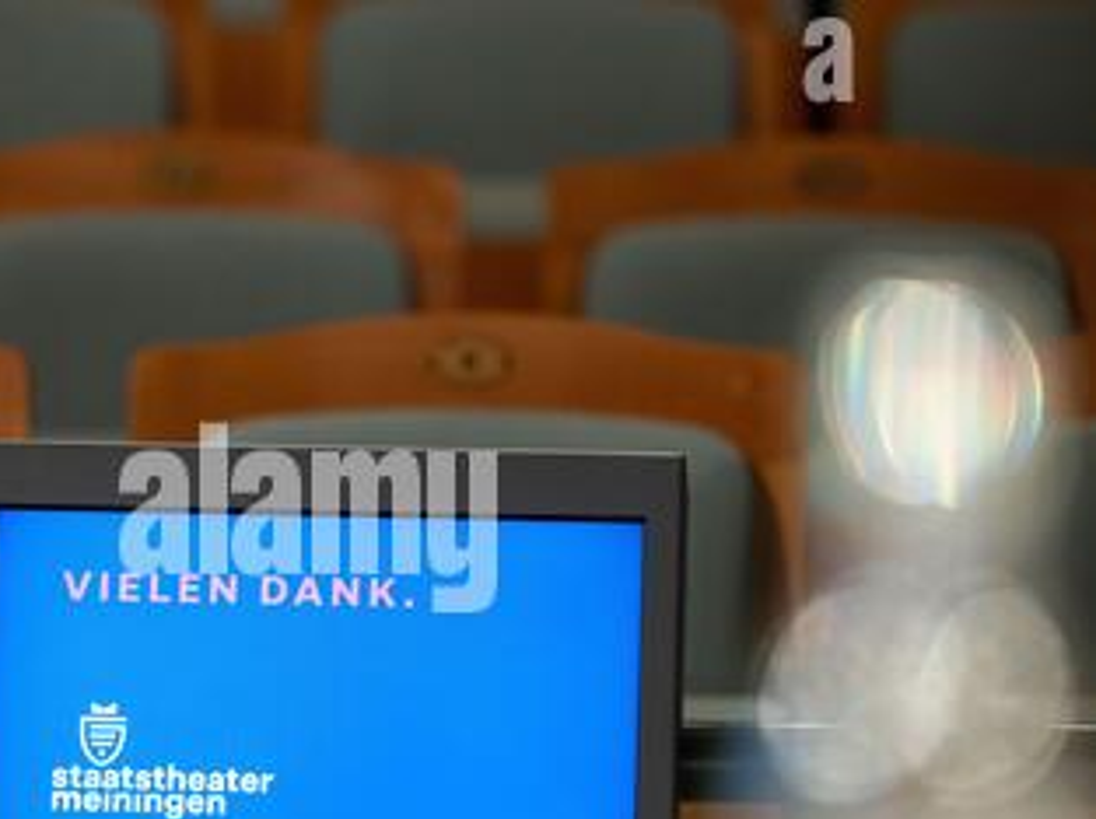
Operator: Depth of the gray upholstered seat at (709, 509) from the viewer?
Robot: 3.22 metres from the camera.
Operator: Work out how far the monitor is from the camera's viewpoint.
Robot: Somewhere near 2.47 metres.
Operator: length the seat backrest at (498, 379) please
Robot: That's around 0.55 metres.
